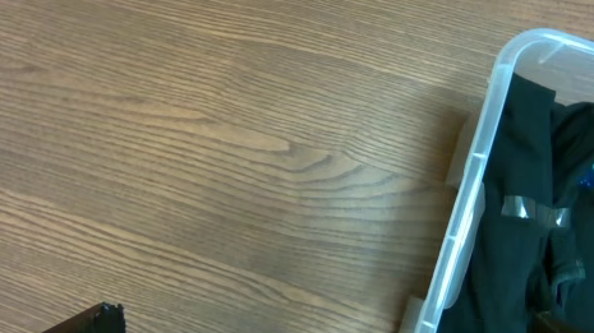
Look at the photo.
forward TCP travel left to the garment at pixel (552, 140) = 20 centimetres
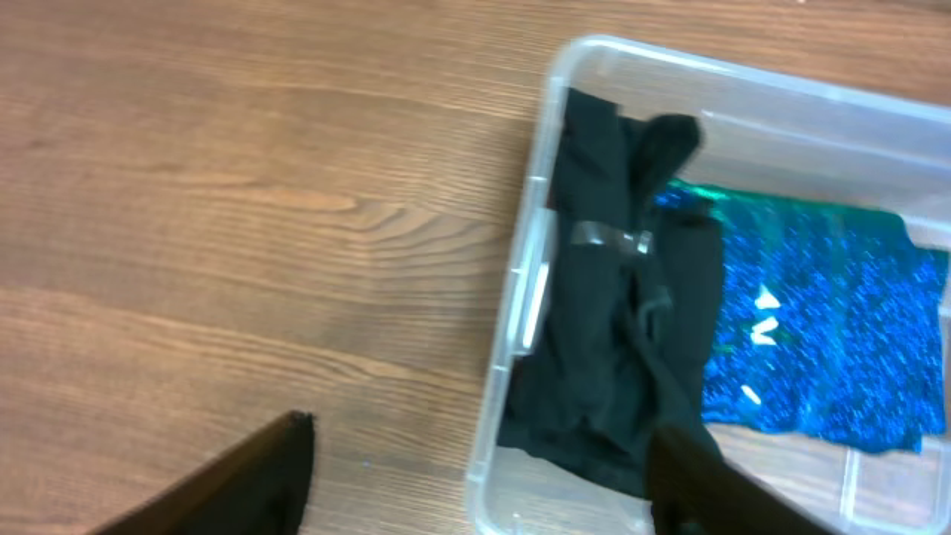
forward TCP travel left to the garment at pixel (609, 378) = 14 centimetres
